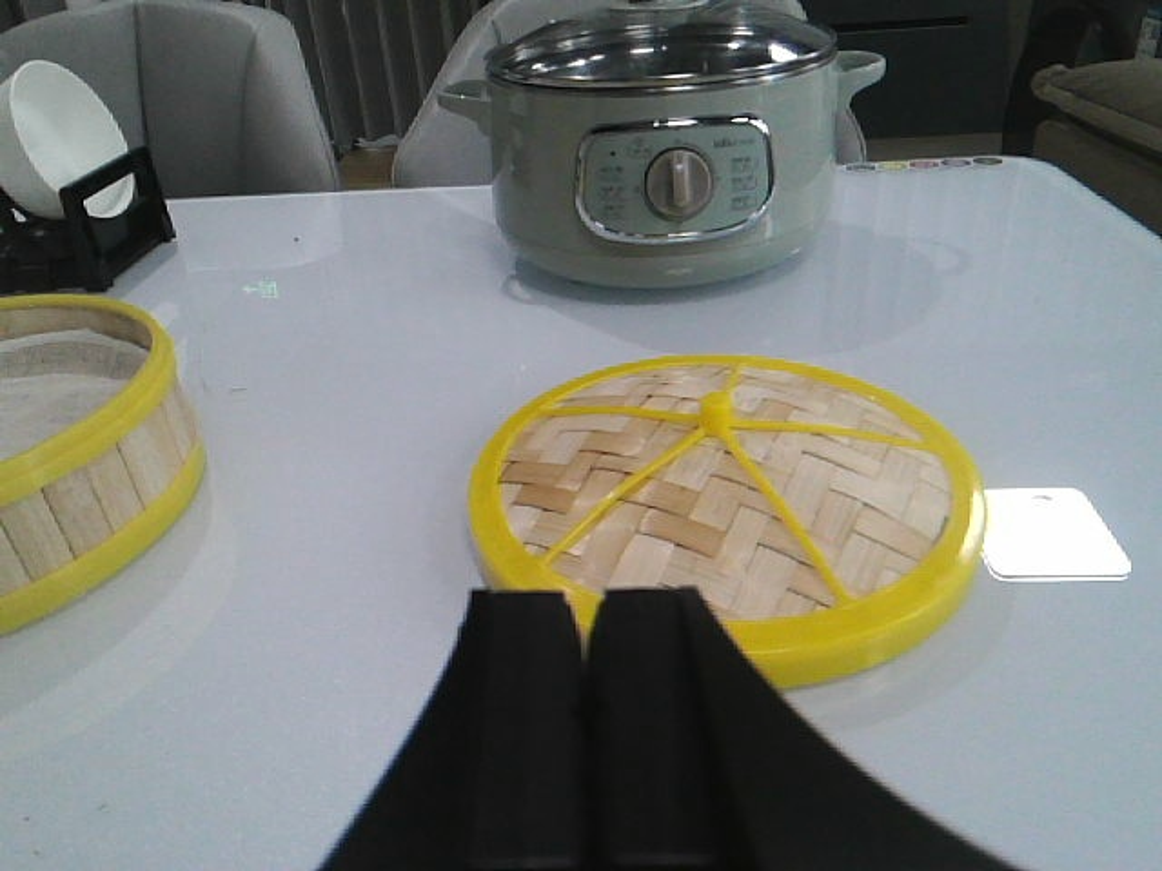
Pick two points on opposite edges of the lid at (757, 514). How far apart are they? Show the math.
Real size ≈ 21.1 cm
Edges: (493, 439), (970, 575)
Apparent size = √((970 − 493)² + (575 − 439)²) = 496 px
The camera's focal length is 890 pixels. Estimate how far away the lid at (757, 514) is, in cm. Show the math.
Depth = focal length × real size ÷ apparent size = 890 × 21.1 ÷ 496 = 37.9 cm
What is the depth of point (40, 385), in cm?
48.1
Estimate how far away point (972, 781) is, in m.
0.275
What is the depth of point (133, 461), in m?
0.391
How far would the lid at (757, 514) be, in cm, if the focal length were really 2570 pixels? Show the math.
Depth = focal length × real size ÷ apparent size = 2570 × 21.1 ÷ 496 = 109.3 cm
